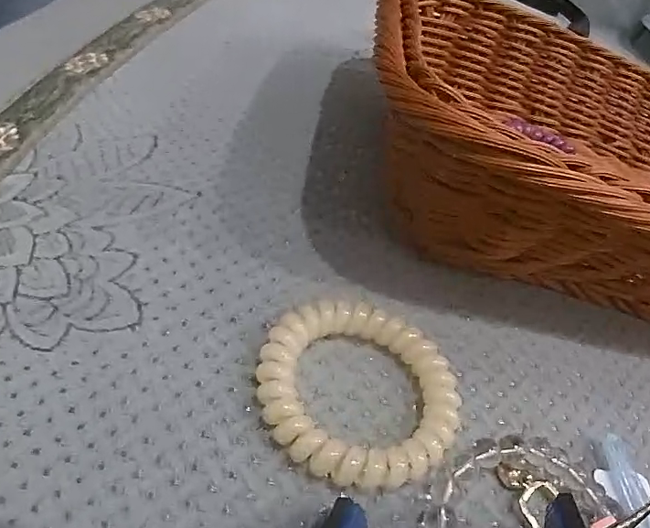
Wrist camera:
Let me know the depth of pixel (x=429, y=339).
=> about 16.5 centimetres
Let me know the depth of pixel (x=191, y=123).
=> about 23.4 centimetres
Let me know the depth of pixel (x=487, y=253).
=> about 17.7 centimetres
Let me know the depth of pixel (x=272, y=491).
=> about 12.0 centimetres
Let me know the depth of pixel (x=179, y=71).
=> about 27.2 centimetres
Let me know the depth of pixel (x=425, y=416).
=> about 13.8 centimetres
what is distance of pixel (x=115, y=299) to the camera
=> about 15.5 centimetres
